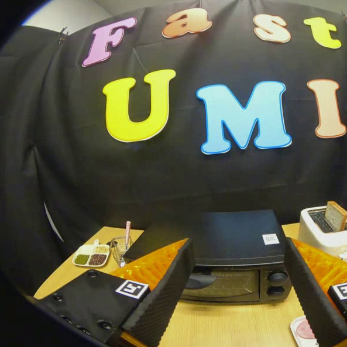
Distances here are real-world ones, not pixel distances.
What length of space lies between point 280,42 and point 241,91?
35.4 cm

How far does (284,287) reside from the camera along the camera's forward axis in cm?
25.3

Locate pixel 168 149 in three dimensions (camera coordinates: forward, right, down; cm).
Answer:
(70.9, -2.0, -10.1)

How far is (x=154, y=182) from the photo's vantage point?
74.7cm

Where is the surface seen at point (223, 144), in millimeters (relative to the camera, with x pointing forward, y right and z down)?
(665, 182, -123)

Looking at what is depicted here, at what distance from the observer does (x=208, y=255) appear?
316mm

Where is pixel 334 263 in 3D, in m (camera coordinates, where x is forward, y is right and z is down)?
(0.070, 0.088, 0.068)

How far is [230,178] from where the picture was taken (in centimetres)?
68.5

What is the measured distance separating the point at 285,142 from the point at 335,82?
422 mm

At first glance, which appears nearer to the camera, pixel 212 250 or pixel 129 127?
pixel 212 250

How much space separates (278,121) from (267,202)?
0.37m

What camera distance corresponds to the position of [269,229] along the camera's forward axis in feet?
1.18

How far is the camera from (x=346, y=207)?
59.3 centimetres

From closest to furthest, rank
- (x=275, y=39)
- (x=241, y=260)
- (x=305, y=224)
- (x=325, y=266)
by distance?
(x=325, y=266) → (x=241, y=260) → (x=305, y=224) → (x=275, y=39)

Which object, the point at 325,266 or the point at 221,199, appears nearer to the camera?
the point at 325,266

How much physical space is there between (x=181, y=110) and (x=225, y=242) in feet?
1.77

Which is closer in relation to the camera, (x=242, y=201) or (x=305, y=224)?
(x=305, y=224)

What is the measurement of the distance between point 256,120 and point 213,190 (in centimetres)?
34.4

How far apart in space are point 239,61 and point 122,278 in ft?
2.63

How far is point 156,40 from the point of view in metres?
0.64

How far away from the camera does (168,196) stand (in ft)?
2.45

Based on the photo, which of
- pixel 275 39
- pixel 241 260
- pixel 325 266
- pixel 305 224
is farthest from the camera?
pixel 275 39

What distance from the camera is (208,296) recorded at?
0.31 metres
